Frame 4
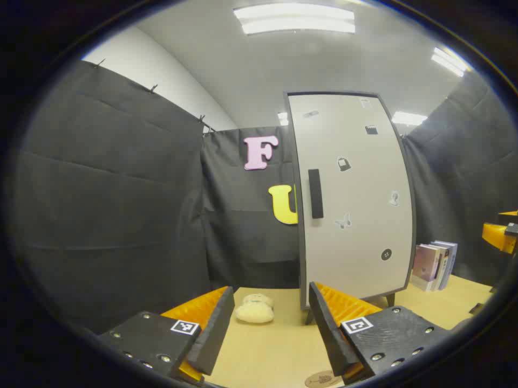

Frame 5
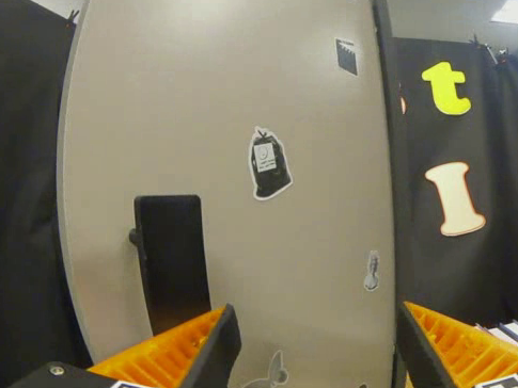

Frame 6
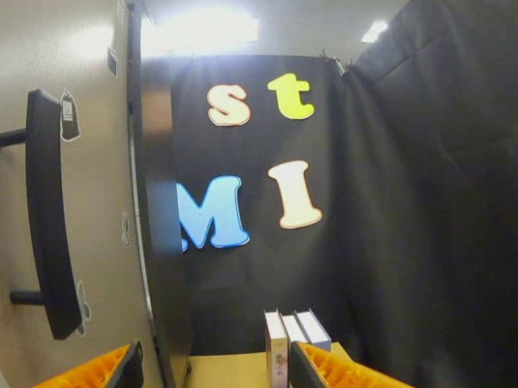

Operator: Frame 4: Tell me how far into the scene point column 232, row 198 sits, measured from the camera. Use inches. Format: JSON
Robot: {"estimate_in": 37.0}
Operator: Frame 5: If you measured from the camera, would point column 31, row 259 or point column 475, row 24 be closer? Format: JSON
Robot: {"estimate": "point column 31, row 259"}
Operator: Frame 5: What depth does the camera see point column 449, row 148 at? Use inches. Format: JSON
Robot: {"estimate_in": 15.4}
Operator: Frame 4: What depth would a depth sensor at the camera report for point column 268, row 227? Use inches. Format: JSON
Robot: {"estimate_in": 35.3}
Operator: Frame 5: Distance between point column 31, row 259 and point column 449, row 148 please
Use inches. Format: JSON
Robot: {"estimate_in": 20.7}
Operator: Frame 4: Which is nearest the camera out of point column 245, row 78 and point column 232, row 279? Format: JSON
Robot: {"estimate": "point column 232, row 279"}
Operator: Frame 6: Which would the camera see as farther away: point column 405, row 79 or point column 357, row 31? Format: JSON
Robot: {"estimate": "point column 357, row 31"}
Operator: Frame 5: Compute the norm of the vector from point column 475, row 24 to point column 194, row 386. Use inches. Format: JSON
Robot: {"estimate_in": 58.1}
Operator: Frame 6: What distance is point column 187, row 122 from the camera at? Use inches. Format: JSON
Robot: {"estimate_in": 17.4}
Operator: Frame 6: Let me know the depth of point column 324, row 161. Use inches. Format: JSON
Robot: {"estimate_in": 17.7}
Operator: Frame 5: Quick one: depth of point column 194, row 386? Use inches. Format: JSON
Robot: {"estimate_in": 3.4}
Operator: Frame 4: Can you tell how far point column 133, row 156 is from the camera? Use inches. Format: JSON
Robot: {"estimate_in": 24.0}
